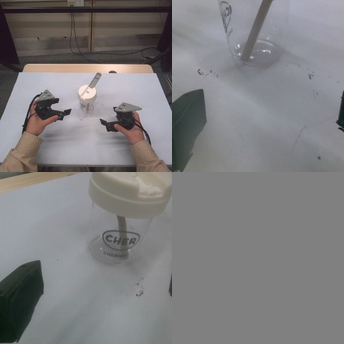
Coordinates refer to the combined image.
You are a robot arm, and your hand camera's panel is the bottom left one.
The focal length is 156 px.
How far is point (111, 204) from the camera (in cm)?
13.8
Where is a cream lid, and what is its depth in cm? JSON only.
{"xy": [132, 189], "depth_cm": 12.6}
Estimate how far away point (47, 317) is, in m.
0.162
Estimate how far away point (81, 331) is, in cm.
15.7
